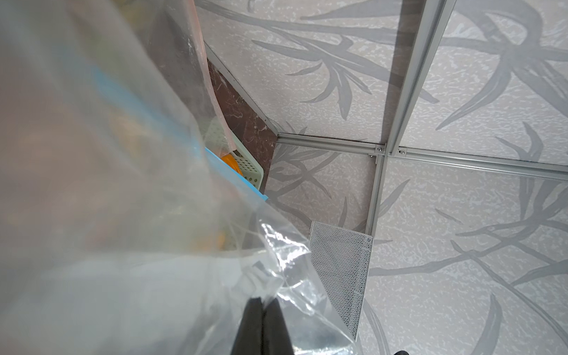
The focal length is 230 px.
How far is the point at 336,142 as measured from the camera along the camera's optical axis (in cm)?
85.3

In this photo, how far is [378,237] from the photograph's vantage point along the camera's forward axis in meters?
0.784

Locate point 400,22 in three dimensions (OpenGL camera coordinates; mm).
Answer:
(171, 216, -367)

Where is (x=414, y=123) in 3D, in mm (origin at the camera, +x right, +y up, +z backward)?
(334, 131, -643)

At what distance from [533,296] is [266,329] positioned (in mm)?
896

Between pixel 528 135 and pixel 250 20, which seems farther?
pixel 528 135

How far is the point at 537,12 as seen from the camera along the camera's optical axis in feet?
1.041

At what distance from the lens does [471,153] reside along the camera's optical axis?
2.366 feet

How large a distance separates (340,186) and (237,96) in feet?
1.525

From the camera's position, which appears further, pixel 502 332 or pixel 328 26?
pixel 502 332

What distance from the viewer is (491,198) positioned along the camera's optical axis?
2.376 ft

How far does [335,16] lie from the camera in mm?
378

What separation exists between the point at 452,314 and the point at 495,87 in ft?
1.858

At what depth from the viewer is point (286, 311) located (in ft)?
0.879

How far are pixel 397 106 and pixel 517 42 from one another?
9.17 inches

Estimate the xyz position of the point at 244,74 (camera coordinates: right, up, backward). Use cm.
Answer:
(-10.3, 24.3, -58.3)

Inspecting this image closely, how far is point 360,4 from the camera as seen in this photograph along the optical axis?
0.349 meters

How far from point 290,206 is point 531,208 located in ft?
2.201

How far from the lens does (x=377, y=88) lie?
536mm

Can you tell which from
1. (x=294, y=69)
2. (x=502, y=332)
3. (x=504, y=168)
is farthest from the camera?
(x=504, y=168)

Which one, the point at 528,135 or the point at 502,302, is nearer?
the point at 528,135

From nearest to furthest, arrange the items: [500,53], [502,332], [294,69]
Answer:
[500,53], [294,69], [502,332]

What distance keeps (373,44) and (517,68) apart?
0.223 metres
